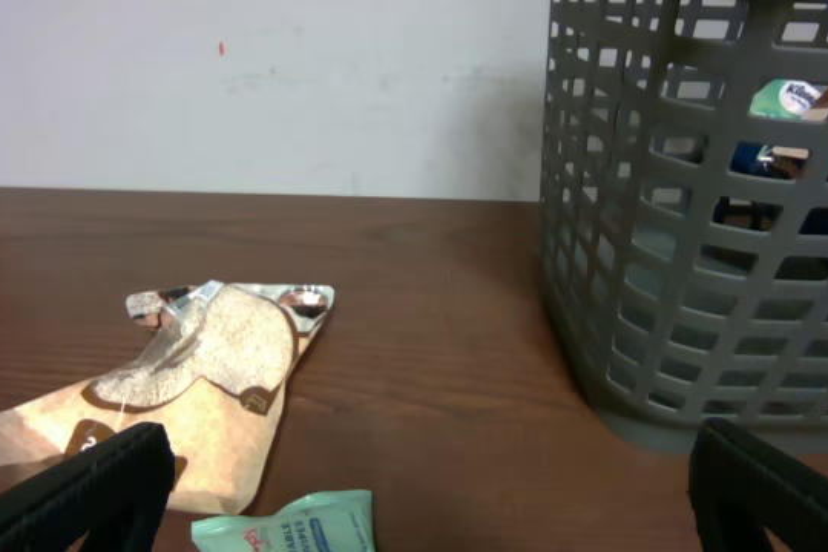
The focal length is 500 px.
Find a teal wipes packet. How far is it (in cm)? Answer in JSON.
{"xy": [322, 523], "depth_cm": 22.6}
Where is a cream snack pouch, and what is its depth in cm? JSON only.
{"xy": [200, 384], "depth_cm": 31.0}
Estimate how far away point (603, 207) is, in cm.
26.9
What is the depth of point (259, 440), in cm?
29.2
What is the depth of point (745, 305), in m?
0.220
